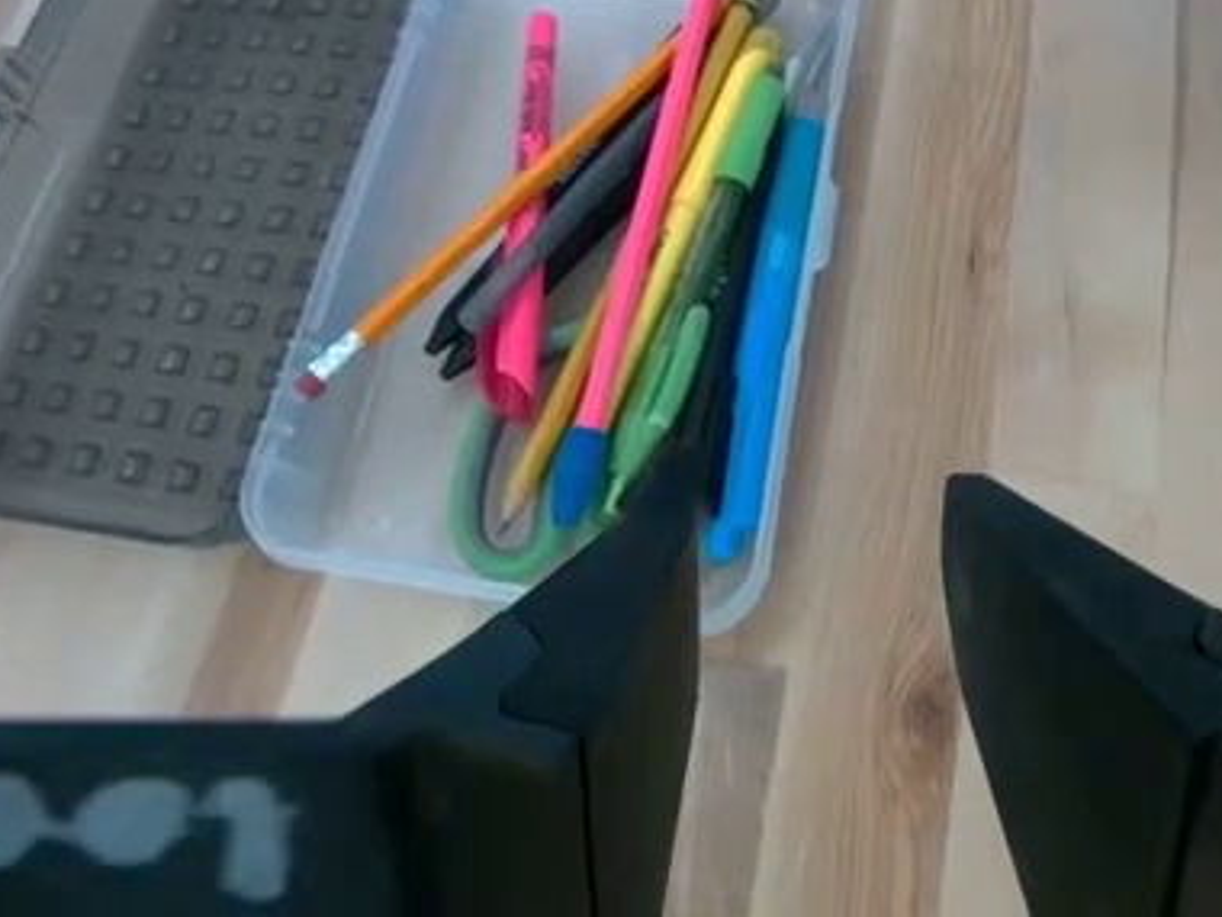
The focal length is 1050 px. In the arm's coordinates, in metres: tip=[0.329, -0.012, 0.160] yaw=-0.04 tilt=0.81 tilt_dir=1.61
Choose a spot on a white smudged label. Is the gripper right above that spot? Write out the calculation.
White smudged label: pixel (8, 825)
Spot straight below the gripper: (844, 723)
Gap right in the picture ~ -0.028 m
Gap up in the picture ~ -0.030 m
Picture right, in the arm's axes = (cos(yaw), sin(yaw)) = (cos(-0.04), sin(-0.04)) = (0.999, -0.040)
Picture up, in the arm's axes = (-sin(yaw), cos(yaw)) = (0.040, 0.999)
Move = gap right * picture right + gap up * picture up = -0.028 * (0.999, -0.040) + (-0.030) * (0.040, 0.999) = (-0.029, -0.029) m
Goal = tip + move = (0.329, -0.012) + (-0.029, -0.029) = (0.300, -0.041) m
Distance to move = sqrt((-0.029)**2 + (-0.029)**2) = 0.041 m
Lined up (within 0.02 m)? 0.041 >= 0.02, so no
